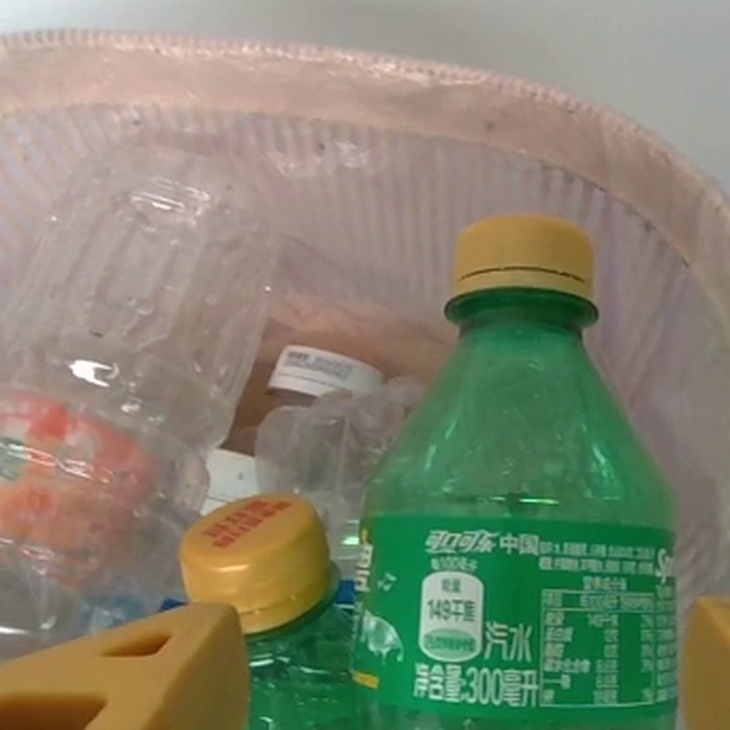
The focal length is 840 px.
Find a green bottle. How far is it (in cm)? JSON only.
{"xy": [521, 530], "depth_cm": 14.5}
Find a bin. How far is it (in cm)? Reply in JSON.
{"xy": [287, 71], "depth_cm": 20.9}
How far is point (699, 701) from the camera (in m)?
0.088
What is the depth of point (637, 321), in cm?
21.1
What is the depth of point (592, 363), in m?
0.175
